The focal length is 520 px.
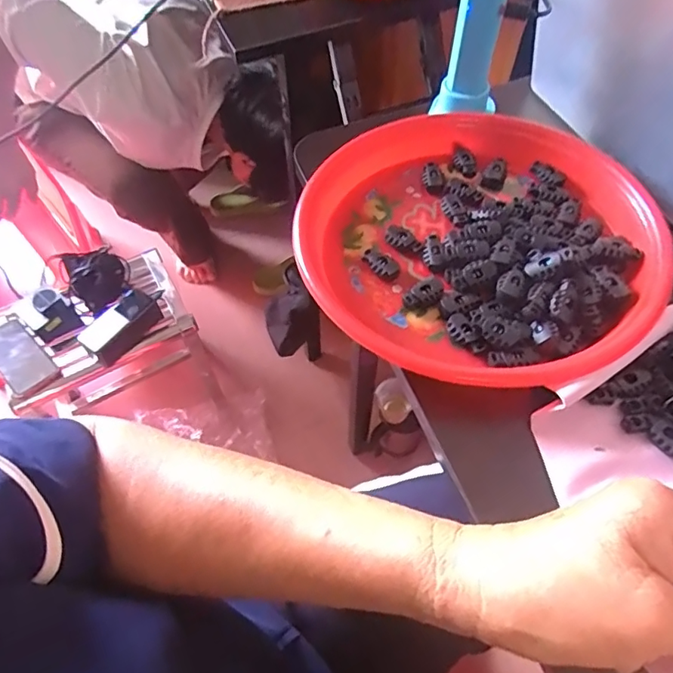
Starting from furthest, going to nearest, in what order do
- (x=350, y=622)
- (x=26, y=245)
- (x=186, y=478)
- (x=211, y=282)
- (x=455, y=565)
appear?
(x=211, y=282) > (x=26, y=245) > (x=350, y=622) > (x=186, y=478) > (x=455, y=565)

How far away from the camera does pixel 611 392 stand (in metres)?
0.31

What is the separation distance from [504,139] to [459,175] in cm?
4.9

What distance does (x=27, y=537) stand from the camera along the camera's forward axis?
0.722 ft

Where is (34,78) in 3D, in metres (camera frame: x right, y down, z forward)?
(-0.520, -0.444, 0.867)

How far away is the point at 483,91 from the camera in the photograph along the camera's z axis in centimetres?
43.0

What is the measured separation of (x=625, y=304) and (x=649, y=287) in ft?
0.06

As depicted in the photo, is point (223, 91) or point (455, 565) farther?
point (223, 91)

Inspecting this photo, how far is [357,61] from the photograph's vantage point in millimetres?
731

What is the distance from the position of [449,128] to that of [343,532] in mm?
326

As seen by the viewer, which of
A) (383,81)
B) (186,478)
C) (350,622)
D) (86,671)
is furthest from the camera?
(383,81)

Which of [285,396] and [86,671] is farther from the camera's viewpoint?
[285,396]

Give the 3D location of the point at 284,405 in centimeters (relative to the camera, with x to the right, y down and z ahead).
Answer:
(-11.5, 15.0, 114.7)

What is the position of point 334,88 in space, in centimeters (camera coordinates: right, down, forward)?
(-0.3, -34.7, 72.9)

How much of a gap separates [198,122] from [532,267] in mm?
619

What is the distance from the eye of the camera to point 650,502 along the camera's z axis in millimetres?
205

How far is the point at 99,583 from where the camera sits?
0.26 m

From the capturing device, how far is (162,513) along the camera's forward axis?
272 mm

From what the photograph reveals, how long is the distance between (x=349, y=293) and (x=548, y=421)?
0.14 metres

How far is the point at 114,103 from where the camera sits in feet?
2.61

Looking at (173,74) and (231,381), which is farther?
(231,381)

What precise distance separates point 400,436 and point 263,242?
2.418ft

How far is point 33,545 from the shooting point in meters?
0.22
